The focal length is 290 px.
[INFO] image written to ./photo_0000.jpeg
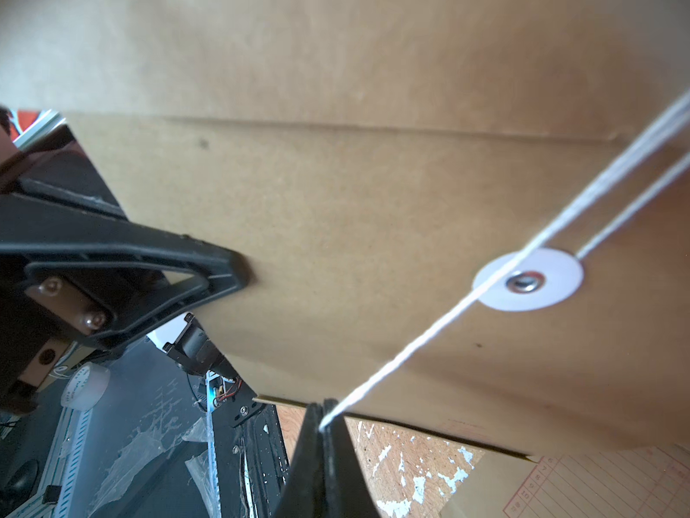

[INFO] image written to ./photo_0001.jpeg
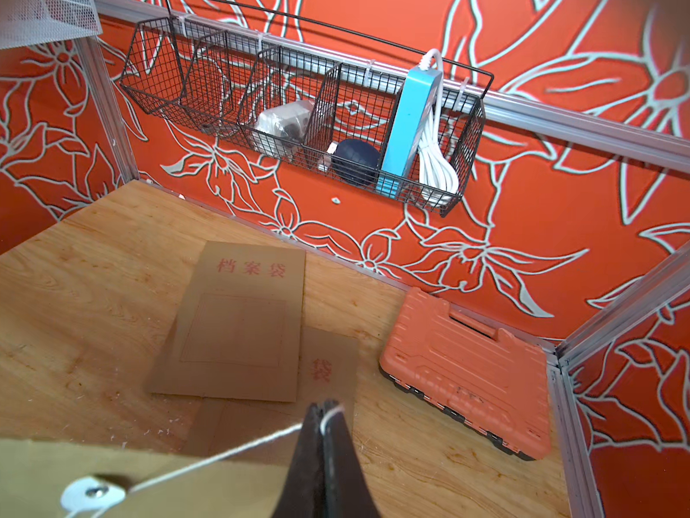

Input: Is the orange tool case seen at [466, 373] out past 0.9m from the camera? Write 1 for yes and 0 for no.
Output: 0
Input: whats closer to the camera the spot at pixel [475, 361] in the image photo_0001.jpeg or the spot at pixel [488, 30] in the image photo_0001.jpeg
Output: The spot at pixel [488, 30] in the image photo_0001.jpeg.
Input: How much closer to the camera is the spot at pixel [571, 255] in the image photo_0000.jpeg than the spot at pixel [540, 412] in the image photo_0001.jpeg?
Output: 0.415m.
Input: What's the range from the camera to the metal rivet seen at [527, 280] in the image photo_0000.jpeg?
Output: About 0.080m.
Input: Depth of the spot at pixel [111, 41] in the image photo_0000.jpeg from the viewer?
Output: About 0.043m.
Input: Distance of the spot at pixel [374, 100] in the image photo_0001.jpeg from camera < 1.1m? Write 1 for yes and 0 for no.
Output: 1
